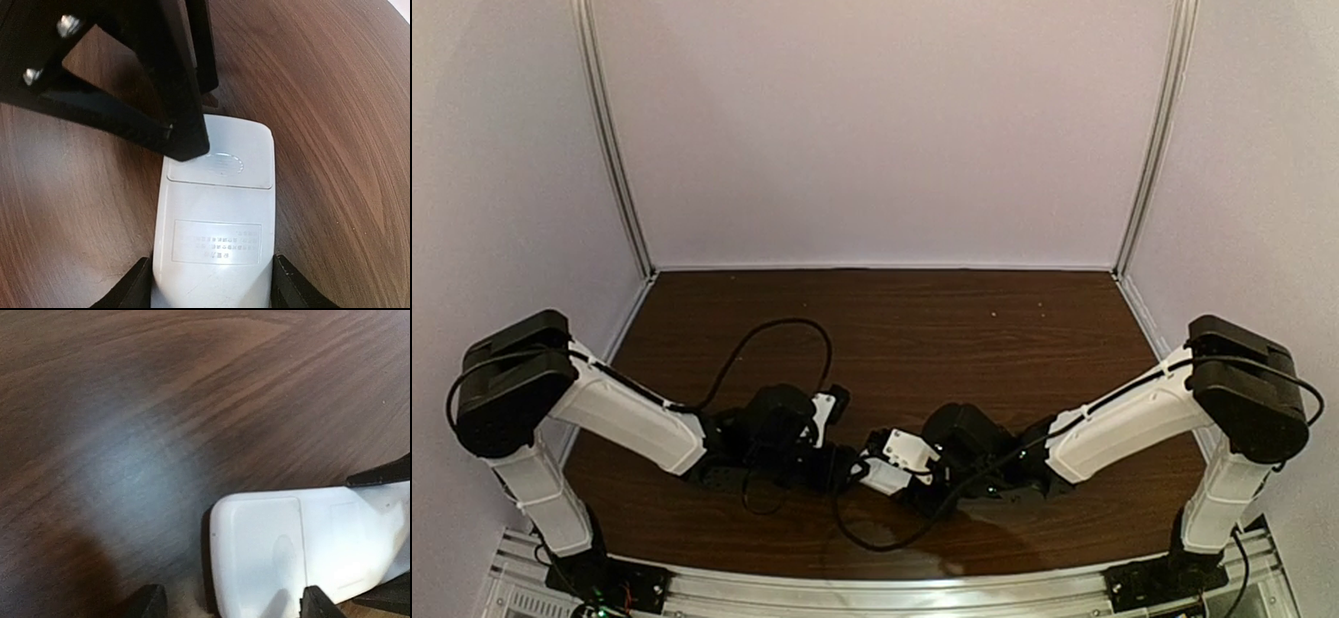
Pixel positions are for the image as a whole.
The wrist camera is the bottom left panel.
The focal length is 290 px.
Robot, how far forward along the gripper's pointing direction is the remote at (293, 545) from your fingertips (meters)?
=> Approximately 0.021 m
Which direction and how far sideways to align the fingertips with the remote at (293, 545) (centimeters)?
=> 2.3 cm to the right
